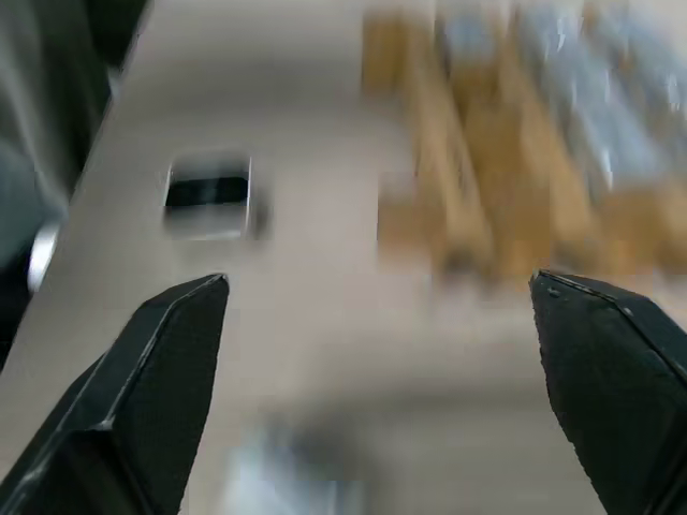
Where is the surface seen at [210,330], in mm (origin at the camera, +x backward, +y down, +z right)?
(-90, 16, -27)

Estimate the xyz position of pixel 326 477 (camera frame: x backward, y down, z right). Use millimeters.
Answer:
(-140, 74, -4)

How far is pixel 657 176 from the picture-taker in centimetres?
17.1

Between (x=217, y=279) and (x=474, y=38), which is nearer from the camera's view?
(x=217, y=279)

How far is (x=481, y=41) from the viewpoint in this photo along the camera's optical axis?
23.3 cm

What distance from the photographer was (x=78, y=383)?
60mm

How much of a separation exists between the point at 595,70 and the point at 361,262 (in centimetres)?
14.9

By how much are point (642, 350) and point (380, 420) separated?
0.103 metres

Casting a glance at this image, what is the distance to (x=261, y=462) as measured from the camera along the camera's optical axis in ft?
0.467

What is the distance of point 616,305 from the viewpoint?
70 millimetres

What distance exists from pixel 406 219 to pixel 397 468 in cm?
9.7

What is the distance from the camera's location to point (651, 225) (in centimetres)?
17.1

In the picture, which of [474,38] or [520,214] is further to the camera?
[474,38]

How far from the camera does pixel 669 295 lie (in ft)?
0.603

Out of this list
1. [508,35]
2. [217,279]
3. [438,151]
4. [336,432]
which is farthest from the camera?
[508,35]

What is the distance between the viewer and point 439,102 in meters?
0.213

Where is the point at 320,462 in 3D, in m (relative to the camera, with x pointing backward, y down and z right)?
(-0.143, 0.070, -0.006)

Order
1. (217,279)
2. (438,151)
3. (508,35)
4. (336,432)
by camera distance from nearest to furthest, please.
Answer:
(217,279) → (336,432) → (438,151) → (508,35)

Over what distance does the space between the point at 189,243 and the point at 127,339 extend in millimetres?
152

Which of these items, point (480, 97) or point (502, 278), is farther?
point (480, 97)

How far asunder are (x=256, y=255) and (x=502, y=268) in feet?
0.367

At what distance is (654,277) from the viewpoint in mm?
183

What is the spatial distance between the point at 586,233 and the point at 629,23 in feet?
0.494
